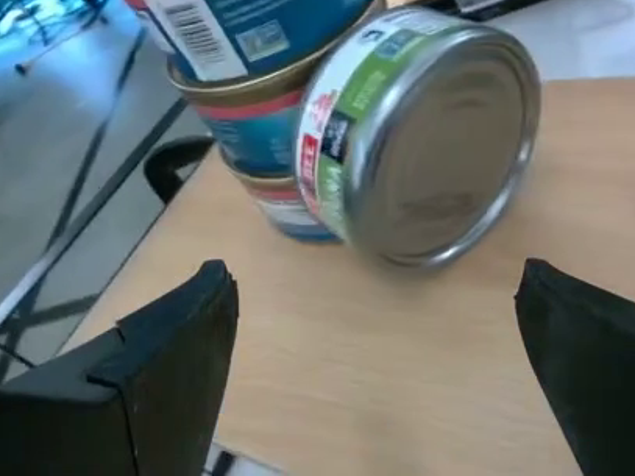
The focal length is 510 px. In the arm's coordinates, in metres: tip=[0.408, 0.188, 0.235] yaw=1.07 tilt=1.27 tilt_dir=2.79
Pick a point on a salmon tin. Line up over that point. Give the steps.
Salmon tin: pixel (247, 108)
Where the gripper would land: (455, 419)
Gap right in the picture ~ -0.033 m
Gap up in the picture ~ 0.074 m
Picture right, in the arm's axes = (cos(yaw), sin(yaw)) = (cos(1.07), sin(1.07)) = (0.480, 0.877)
Picture up, in the arm's axes = (-sin(yaw), cos(yaw)) = (-0.877, 0.480)
Move = gap right * picture right + gap up * picture up = -0.033 * (0.480, 0.877) + 0.074 * (-0.877, 0.480) = (-0.081, 0.007) m
New position = tip + move = (0.408, 0.188) + (-0.081, 0.007) = (0.327, 0.195) m
Length of the move = sqrt((-0.081)**2 + 0.007**2) = 0.081 m
Lined up to begin with (within 0.02 m)? 0.081 >= 0.02, so no
